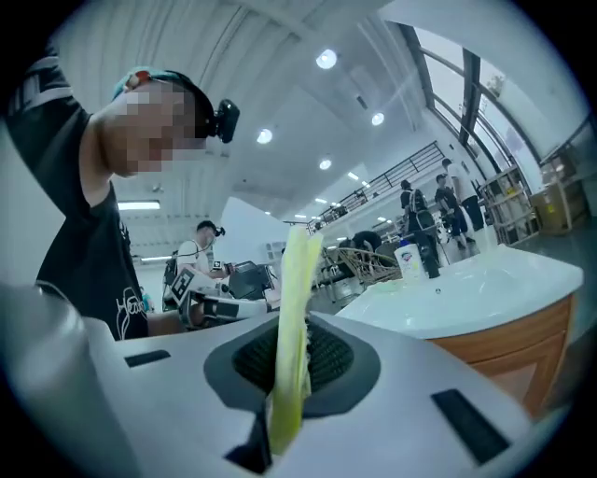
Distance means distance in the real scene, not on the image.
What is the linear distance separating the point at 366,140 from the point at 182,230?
6.998 meters

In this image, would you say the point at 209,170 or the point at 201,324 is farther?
the point at 209,170

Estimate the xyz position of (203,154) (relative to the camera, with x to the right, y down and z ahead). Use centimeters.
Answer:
(-136.8, -125.9, 163.1)

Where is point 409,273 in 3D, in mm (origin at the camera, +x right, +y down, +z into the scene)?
(418, 120, 444)

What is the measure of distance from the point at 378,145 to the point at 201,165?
6.209m

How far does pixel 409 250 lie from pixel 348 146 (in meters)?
5.833

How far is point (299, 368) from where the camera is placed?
3.14 inches

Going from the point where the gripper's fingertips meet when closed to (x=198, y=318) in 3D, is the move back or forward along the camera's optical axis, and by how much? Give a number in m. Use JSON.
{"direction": "forward", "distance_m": 0.064}

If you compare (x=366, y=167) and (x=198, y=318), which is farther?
(x=366, y=167)

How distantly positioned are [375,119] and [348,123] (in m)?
1.091

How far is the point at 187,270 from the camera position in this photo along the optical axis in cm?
20.4

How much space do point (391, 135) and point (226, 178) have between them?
6072 mm

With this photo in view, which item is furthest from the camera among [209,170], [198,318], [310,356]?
[209,170]

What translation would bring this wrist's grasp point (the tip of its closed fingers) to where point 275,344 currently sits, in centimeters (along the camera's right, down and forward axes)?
(-0.9, 2.0, -2.0)

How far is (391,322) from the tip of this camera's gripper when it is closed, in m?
0.323

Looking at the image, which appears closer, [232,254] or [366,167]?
[232,254]

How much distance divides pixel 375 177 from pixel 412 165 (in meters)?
1.590

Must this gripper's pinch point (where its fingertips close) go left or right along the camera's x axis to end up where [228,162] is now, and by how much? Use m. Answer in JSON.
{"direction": "left", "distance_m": 1.063}

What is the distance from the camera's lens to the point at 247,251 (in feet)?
12.302

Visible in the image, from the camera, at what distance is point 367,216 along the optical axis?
5.735 meters

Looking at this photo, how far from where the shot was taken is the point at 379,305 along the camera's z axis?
1.329ft

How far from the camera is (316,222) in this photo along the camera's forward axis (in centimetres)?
709.4

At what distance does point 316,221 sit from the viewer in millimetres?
7069

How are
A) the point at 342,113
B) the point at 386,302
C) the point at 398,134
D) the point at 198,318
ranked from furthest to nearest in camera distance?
the point at 398,134, the point at 342,113, the point at 386,302, the point at 198,318

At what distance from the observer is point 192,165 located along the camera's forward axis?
5.268 feet

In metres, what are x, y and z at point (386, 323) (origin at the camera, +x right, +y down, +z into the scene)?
(0.217, 0.202, 0.282)

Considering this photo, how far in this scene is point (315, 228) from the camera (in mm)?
7278
